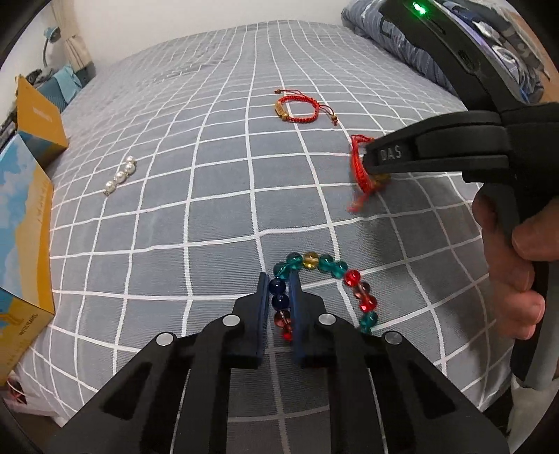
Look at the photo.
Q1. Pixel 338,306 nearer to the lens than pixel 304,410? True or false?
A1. false

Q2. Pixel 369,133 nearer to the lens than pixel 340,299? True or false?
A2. false

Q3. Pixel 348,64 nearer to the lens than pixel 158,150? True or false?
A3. false

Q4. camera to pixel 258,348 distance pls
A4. ~6.7 cm

